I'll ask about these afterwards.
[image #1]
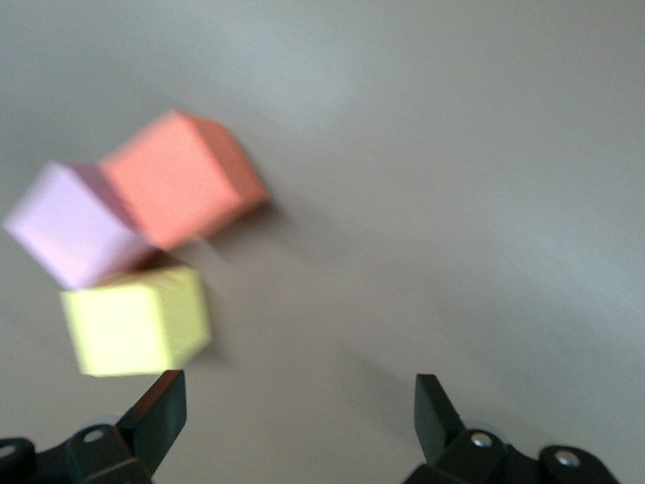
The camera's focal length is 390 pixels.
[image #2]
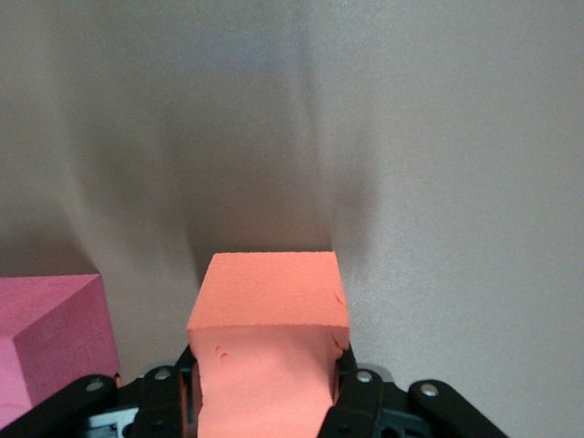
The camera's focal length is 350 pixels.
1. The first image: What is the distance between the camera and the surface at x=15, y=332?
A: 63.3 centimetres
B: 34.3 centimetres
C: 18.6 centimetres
B
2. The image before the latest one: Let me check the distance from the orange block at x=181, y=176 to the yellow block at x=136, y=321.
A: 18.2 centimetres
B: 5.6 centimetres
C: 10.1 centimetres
C
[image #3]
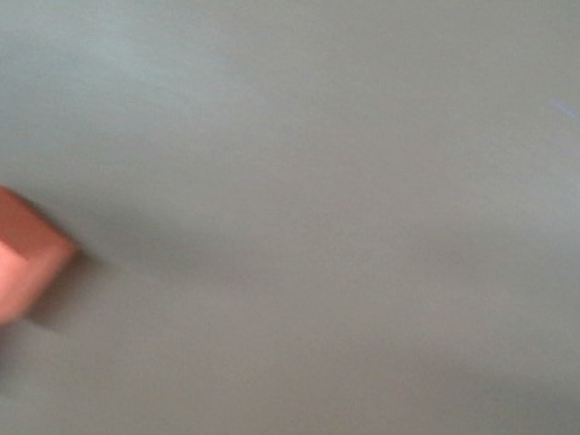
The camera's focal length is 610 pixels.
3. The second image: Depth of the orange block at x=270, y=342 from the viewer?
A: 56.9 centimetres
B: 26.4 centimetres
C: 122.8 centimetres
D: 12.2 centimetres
D
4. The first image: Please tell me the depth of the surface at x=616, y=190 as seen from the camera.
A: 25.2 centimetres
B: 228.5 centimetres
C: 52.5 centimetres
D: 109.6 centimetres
A
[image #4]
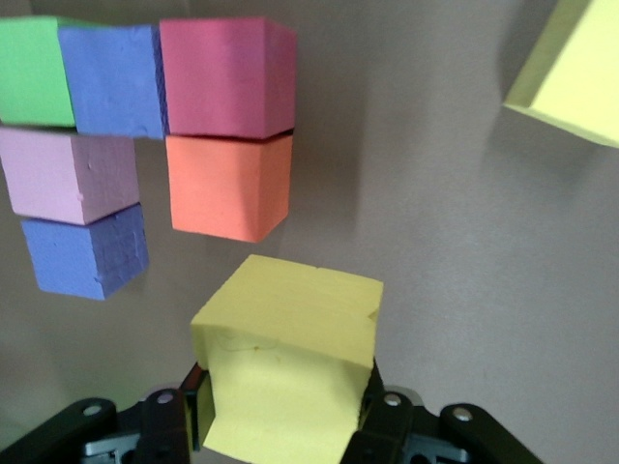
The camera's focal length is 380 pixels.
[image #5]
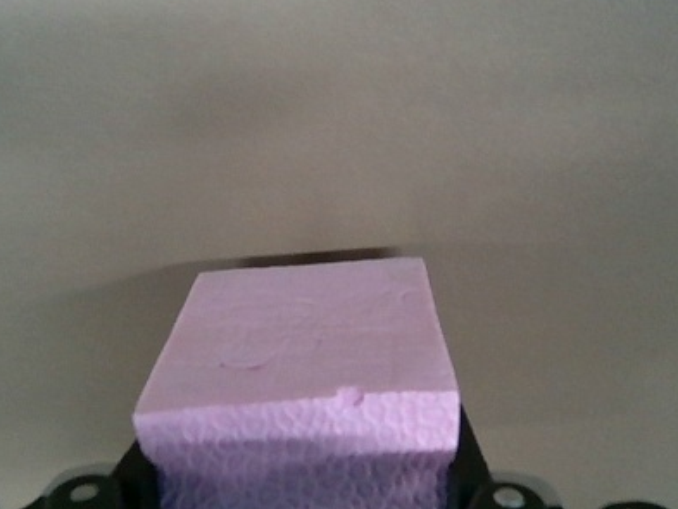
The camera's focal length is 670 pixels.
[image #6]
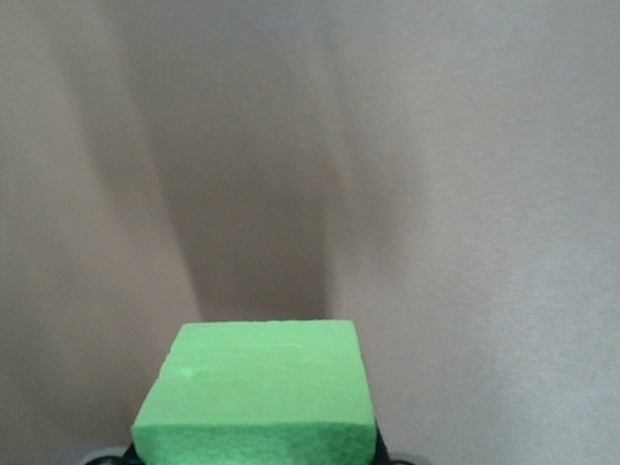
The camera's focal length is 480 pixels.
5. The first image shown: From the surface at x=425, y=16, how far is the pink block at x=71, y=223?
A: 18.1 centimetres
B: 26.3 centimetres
B
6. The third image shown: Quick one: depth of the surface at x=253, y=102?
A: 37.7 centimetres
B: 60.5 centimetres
A
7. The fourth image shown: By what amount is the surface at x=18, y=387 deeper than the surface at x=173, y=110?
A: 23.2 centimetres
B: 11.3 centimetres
A
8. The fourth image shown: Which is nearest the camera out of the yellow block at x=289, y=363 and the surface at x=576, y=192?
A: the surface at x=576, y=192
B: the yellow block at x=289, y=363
B
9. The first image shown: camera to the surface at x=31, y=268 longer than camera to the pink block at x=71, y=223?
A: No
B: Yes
B
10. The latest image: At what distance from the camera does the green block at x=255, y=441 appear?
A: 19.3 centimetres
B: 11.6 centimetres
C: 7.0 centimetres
B
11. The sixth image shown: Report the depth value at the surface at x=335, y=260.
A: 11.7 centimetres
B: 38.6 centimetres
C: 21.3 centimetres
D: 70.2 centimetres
C
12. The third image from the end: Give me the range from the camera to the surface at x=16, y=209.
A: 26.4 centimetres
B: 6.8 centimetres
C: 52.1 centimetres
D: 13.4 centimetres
A
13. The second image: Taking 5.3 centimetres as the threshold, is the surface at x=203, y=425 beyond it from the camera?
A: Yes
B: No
A
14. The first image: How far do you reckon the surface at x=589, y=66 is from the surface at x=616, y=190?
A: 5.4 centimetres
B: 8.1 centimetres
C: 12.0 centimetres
B
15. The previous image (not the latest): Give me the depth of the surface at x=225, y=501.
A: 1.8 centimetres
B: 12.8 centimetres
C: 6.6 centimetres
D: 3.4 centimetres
B
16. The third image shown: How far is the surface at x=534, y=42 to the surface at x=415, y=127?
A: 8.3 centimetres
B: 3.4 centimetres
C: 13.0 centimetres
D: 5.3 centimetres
A
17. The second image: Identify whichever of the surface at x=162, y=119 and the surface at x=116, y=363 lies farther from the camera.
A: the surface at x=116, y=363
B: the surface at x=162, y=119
A
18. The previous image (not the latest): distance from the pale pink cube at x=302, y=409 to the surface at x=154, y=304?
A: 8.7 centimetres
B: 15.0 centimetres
A
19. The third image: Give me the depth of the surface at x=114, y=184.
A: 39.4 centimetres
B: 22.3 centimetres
A
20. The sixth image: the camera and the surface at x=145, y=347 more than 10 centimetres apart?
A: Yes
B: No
A
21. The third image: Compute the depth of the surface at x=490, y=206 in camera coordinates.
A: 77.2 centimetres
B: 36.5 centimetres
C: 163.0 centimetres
B
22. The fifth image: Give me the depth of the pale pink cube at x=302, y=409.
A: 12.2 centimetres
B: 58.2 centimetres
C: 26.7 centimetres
A
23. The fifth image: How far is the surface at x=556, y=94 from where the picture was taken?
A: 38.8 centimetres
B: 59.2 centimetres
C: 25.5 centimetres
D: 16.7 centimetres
D
